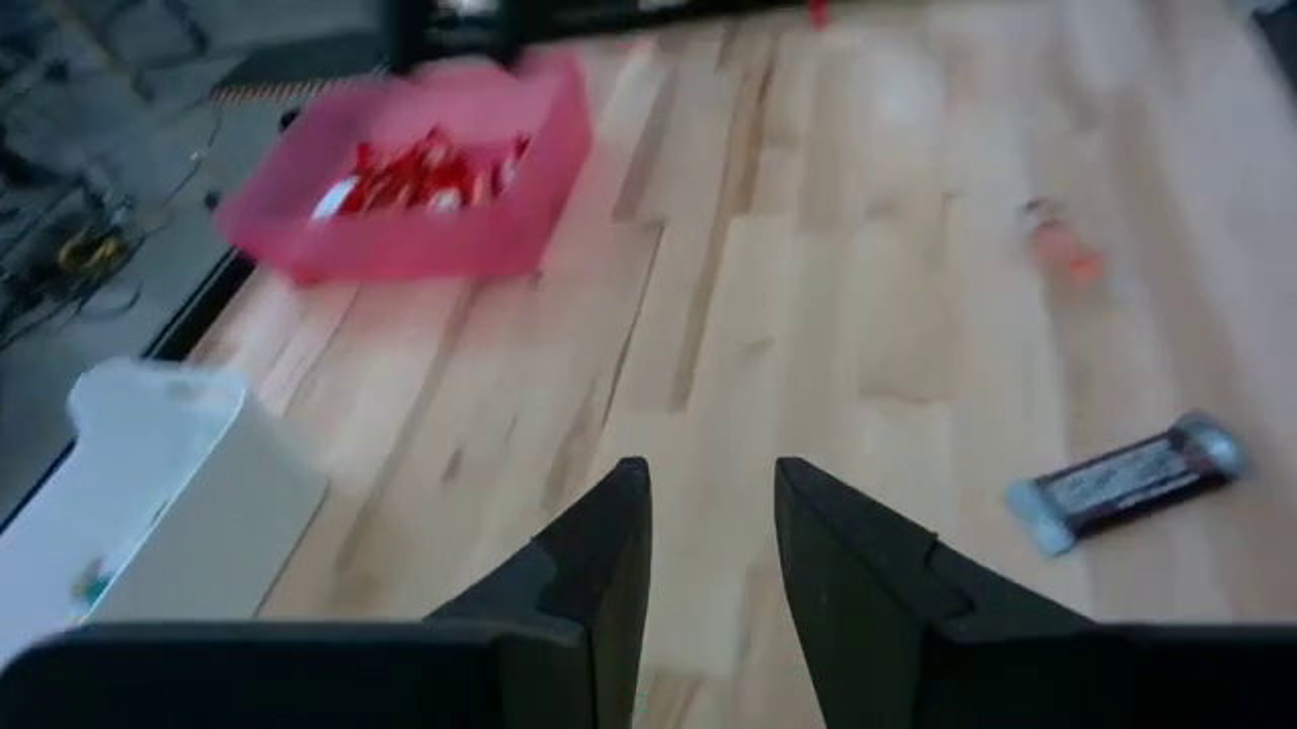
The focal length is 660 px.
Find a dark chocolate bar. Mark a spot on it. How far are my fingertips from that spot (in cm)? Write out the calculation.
Where the fingertips would meet: at (715, 485), depth ≈ 11.0 cm
Dark chocolate bar: at (1079, 499), depth ≈ 26.5 cm
Ahead = object depth - fingertip depth = 26.5 - 11.0 = 15.5 cm
Right of the fingertips ≈ 16.3 cm
Down from the fingertips ≈ 3.3 cm
Total distance = √(ahead² + right² + down²) = √(15.5² + 16.3² + 3.3²) = 22.7 cm
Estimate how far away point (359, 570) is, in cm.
34.1
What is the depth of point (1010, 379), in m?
0.314
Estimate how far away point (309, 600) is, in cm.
33.8
